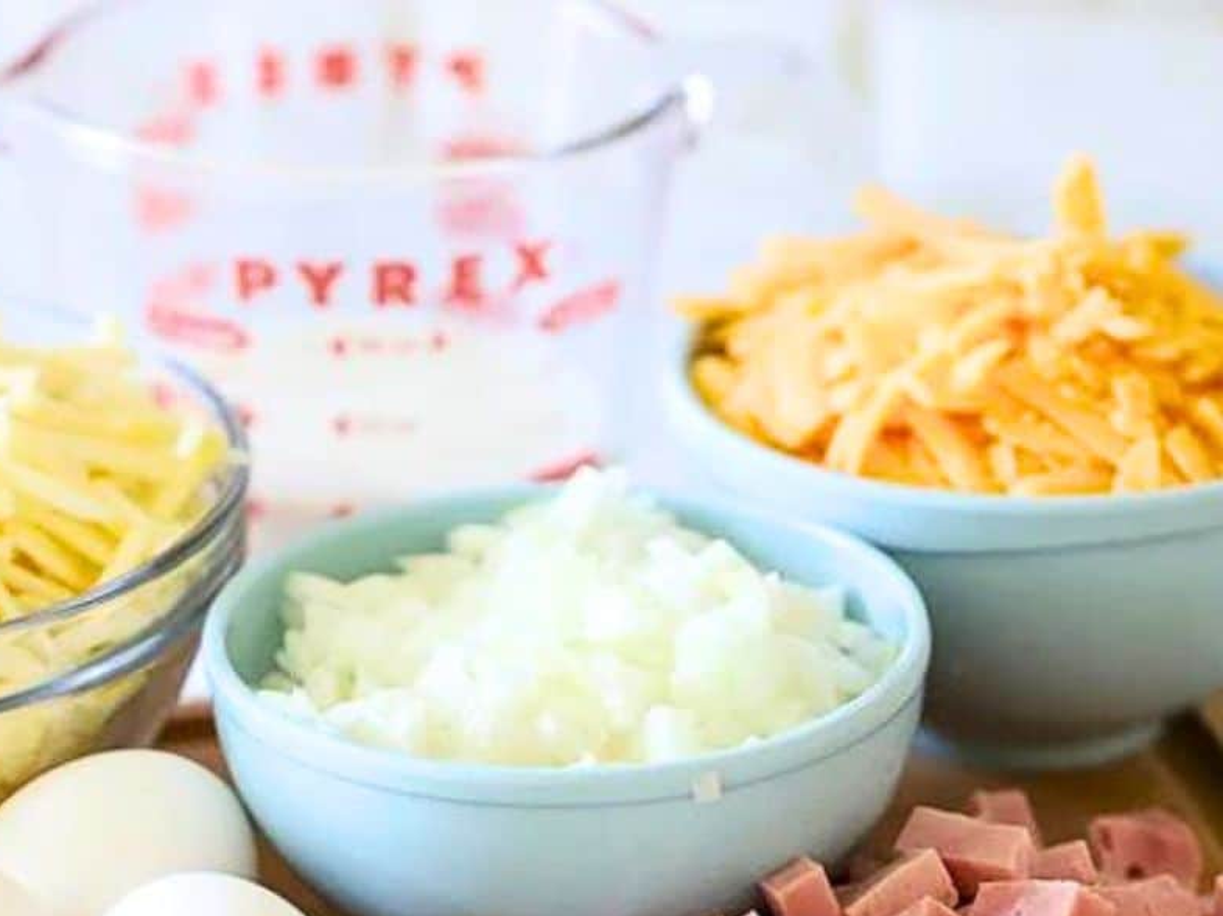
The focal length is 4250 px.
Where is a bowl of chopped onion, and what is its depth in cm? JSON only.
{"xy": [564, 713], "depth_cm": 68.2}
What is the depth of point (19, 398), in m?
0.731
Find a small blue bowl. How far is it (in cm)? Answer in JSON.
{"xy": [557, 823], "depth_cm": 66.5}
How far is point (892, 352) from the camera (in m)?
0.750
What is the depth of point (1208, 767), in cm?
78.1
